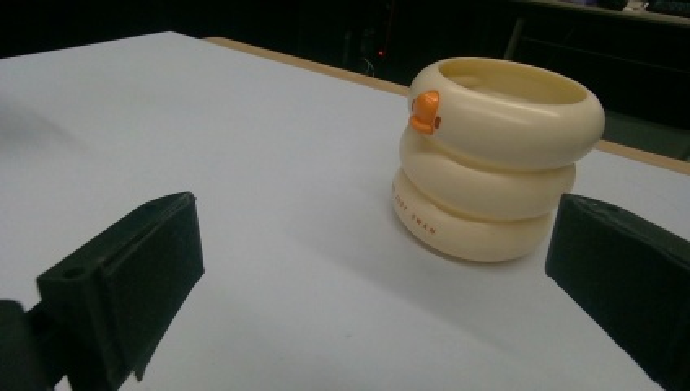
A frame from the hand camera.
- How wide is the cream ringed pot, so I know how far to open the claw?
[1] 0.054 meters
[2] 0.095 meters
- [2] 0.095 meters
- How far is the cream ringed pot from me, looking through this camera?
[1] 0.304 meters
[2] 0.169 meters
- [2] 0.169 meters
